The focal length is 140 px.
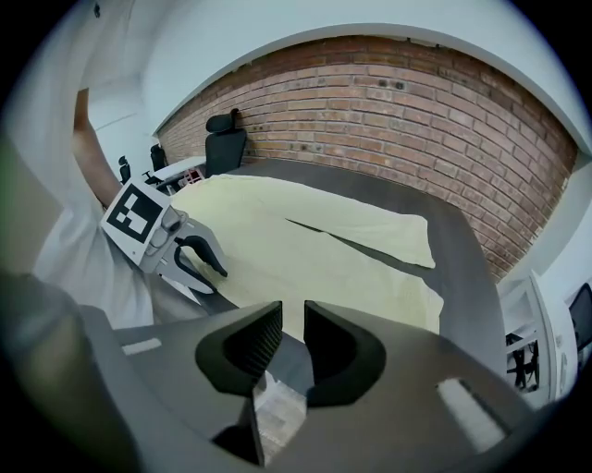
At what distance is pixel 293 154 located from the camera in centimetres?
79.5

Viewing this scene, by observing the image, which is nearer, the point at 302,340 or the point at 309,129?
the point at 302,340

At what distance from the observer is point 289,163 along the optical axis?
762mm

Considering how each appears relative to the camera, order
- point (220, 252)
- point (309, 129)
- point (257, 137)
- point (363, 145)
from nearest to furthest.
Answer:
point (220, 252) < point (363, 145) < point (309, 129) < point (257, 137)

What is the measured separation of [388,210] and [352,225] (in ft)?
0.557

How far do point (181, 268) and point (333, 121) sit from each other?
2.645 feet

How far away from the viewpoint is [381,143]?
510 millimetres

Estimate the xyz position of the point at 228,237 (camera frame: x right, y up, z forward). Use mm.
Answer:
(-154, -11, 301)

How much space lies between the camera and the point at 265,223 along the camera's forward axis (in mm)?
338

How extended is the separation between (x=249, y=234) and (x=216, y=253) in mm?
103

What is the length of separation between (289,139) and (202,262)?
819mm

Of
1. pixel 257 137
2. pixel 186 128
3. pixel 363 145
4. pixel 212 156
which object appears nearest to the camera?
pixel 363 145

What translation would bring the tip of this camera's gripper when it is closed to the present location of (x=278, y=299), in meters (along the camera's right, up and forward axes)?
(-0.017, -0.047, 0.089)

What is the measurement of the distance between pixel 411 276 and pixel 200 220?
521 mm

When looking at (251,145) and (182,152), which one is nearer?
(251,145)

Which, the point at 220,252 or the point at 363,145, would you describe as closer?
the point at 220,252

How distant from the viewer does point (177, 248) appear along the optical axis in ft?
0.548

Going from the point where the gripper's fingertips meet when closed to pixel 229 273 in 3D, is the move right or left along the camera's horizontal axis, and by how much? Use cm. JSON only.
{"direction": "left", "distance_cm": 11.0}

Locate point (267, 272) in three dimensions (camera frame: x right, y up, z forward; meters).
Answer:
(-0.047, -0.069, 0.233)

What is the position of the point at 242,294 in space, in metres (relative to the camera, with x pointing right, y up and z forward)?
(-0.083, -0.097, 0.203)

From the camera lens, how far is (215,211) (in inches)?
15.40

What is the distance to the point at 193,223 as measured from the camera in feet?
0.640

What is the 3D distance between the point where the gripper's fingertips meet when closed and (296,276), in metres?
0.121

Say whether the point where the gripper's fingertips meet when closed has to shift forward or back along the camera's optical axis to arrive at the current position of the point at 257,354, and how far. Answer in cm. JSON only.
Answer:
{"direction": "back", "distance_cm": 4.5}

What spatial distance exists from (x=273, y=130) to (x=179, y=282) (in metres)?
0.944

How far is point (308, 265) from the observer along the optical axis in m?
0.241

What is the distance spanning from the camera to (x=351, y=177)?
1.928 feet
